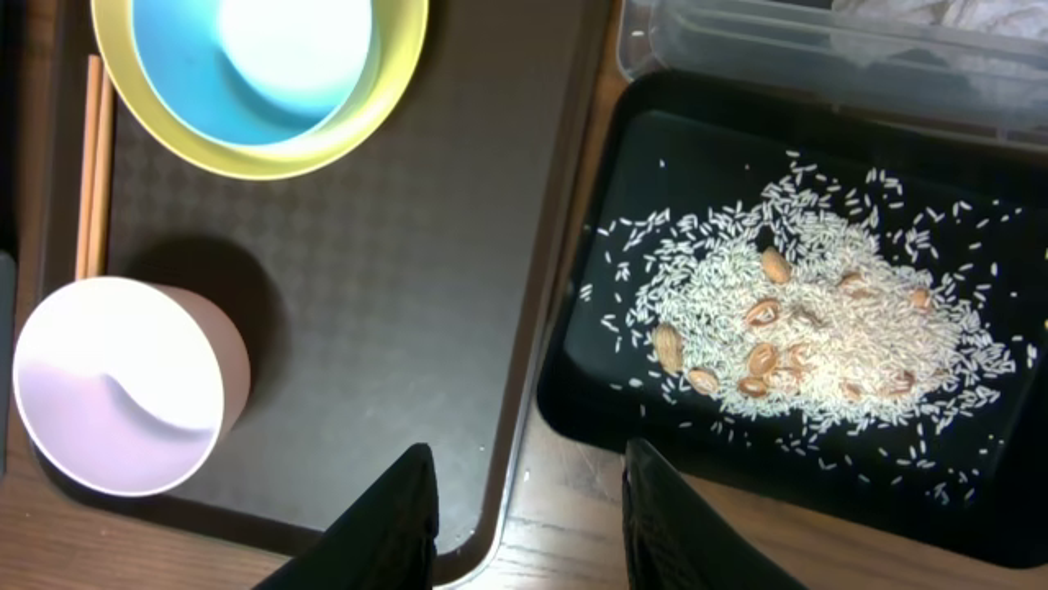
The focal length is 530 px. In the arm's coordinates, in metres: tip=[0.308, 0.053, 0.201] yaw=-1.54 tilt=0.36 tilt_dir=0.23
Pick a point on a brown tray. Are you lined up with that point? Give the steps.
Brown tray: pixel (410, 328)
Where the gripper would land: (548, 325)
Error right in the picture ≈ -0.080 m
Error up in the picture ≈ -0.005 m
Picture right, in the arm's axes = (cos(yaw), sin(yaw)) = (cos(-1.54), sin(-1.54)) = (0.031, -1.000)
Picture up, in the arm's axes = (-sin(yaw), cos(yaw)) = (1.000, 0.031)
Move = error right × picture right + error up × picture up = -0.080 × (0.031, -1.000) + (-0.005) × (1.000, 0.031) = (-0.007, 0.080) m
Target = tip + move = (0.308, 0.053) + (-0.007, 0.080) = (0.301, 0.133) m
Length of the move = √((-0.007)² + 0.080²) = 0.080 m
Lined up (within 0.02 m)? 0.080 ≥ 0.02, so no
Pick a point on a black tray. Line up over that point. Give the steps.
Black tray: pixel (591, 385)
Where the gripper would land: (548, 325)
Error right in the picture ≈ 0.026 m
Error up in the picture ≈ -0.036 m
Picture right, in the arm's axes = (cos(yaw), sin(yaw)) = (cos(-1.54), sin(-1.54)) = (0.031, -1.000)
Picture up, in the arm's axes = (-sin(yaw), cos(yaw)) = (1.000, 0.031)
Move = error right × picture right + error up × picture up = 0.026 × (0.031, -1.000) + (-0.036) × (1.000, 0.031) = (-0.035, -0.027) m
Target = tip + move = (0.308, 0.053) + (-0.035, -0.027) = (0.273, 0.026) m
Length of the move = √((-0.035)² + (-0.027)²) = 0.044 m
Lined up already (within 0.02 m)? 0.044 ≥ 0.02, so no
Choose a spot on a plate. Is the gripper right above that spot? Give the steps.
Plate: pixel (377, 113)
Where the gripper would land: (548, 325)
Error right in the picture ≈ -0.094 m
Error up in the picture ≈ 0.116 m
Picture right, in the arm's axes = (cos(yaw), sin(yaw)) = (cos(-1.54), sin(-1.54)) = (0.031, -1.000)
Picture up, in the arm's axes = (-sin(yaw), cos(yaw)) = (1.000, 0.031)
Move = error right × picture right + error up × picture up = -0.094 × (0.031, -1.000) + 0.116 × (1.000, 0.031) = (0.113, 0.098) m
Target = tip + move = (0.308, 0.053) + (0.113, 0.098) = (0.421, 0.151) m
Length of the move = √(0.113² + 0.098²) = 0.150 m
Lined up (within 0.02 m)? 0.150 ≥ 0.02, so no
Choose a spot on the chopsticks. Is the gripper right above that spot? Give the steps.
Chopsticks: pixel (90, 164)
Where the gripper would land: (548, 325)
Error right in the picture ≈ -0.270 m
Error up in the picture ≈ 0.091 m
Picture right, in the arm's axes = (cos(yaw), sin(yaw)) = (cos(-1.54), sin(-1.54)) = (0.031, -1.000)
Picture up, in the arm's axes = (-sin(yaw), cos(yaw)) = (1.000, 0.031)
Move = error right × picture right + error up × picture up = -0.270 × (0.031, -1.000) + 0.091 × (1.000, 0.031) = (0.083, 0.273) m
Target = tip + move = (0.308, 0.053) + (0.083, 0.273) = (0.391, 0.326) m
Length of the move = √(0.083² + 0.273²) = 0.285 m
Lined up (within 0.02 m)? 0.285 ≥ 0.02, so no
